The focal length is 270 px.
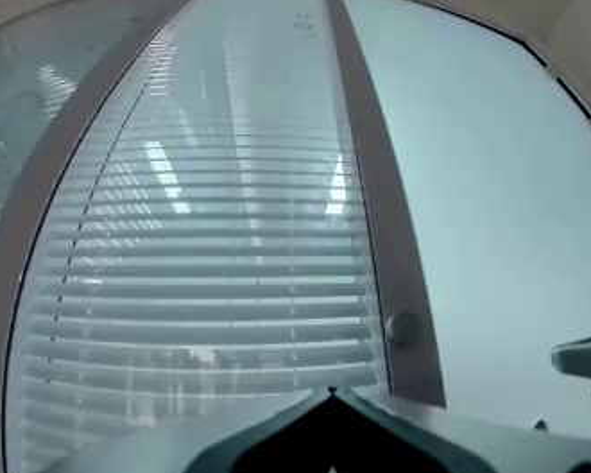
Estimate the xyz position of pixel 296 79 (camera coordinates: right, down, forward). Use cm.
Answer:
(-0.4, -26.2, 42.2)

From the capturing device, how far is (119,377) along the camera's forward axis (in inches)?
8.21

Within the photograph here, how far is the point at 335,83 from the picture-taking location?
418 millimetres

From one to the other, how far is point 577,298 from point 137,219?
600mm

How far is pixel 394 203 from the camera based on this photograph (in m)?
0.30

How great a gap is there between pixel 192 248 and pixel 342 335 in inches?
6.75

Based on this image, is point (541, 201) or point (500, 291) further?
point (541, 201)

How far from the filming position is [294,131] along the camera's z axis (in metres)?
0.36

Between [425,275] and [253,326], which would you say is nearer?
[253,326]

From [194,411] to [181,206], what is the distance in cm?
20.5

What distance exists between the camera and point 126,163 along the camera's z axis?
1.056 feet

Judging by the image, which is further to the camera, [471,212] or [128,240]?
[471,212]

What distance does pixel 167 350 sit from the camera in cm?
22.3

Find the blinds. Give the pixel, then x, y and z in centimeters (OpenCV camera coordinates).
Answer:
(214,246), at (-8.3, 1.0, 27.3)

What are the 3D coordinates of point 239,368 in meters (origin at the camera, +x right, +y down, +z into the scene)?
(-0.051, 0.113, 0.219)

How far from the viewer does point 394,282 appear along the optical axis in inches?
9.86

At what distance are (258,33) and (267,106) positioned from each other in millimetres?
275

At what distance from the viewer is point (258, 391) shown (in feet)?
0.69

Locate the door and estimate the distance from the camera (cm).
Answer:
(516, 192), 35.5 cm
